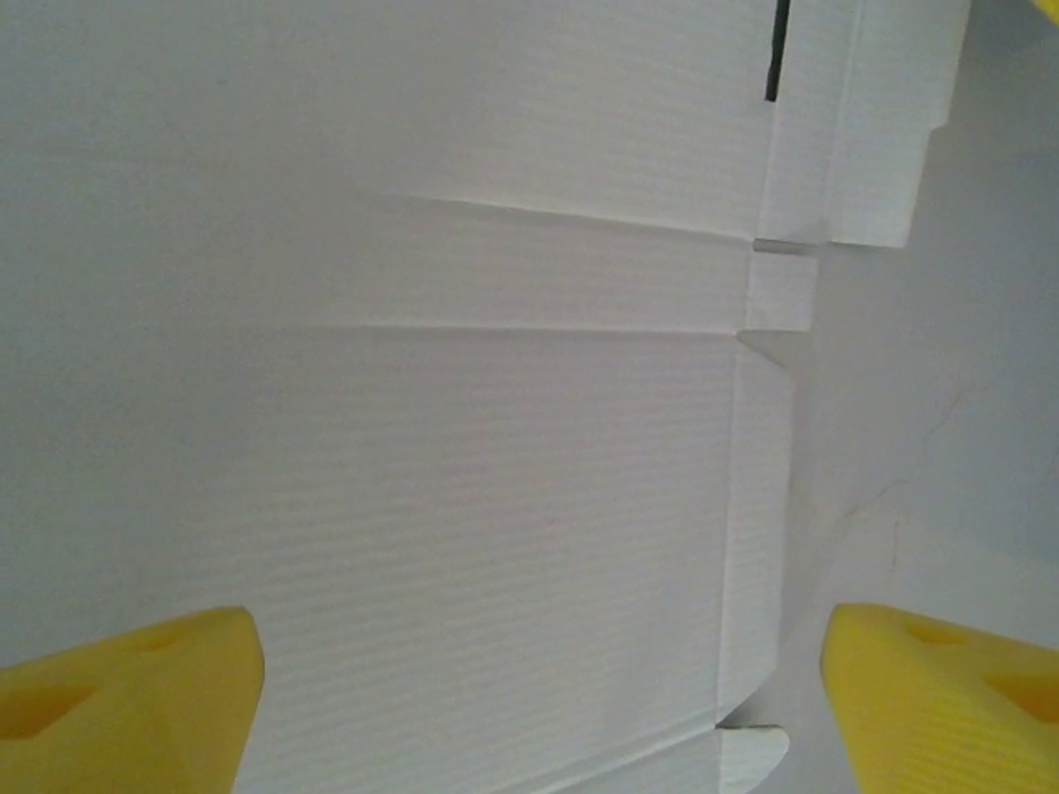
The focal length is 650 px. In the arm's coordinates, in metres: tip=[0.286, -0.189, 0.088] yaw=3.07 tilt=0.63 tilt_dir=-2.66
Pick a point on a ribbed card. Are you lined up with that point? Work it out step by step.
Ribbed card: at (497, 414)
Going straight down, the gripper lands at: (382, 511)
Gap right in the image ≈ 0.031 m
Gap up in the image ≈ 0.020 m
Image right, in the arm's axes = (cos(yaw), sin(yaw)) = (cos(3.07), sin(3.07)) = (-0.997, 0.072)
Image up, in the arm's axes = (-sin(yaw), cos(yaw)) = (-0.072, -0.997)
Move = gap right × image right + gap up × image up = 0.031 × (-0.997, 0.072) + 0.020 × (-0.072, -0.997) = (-0.032, -0.018) m
Target = tip + move = (0.286, -0.189) + (-0.032, -0.018) = (0.254, -0.207) m
Distance to move = √((-0.032)² + (-0.018)²) = 0.037 m
Lined up (within 0.02 m)? 0.037 ≥ 0.02, so no
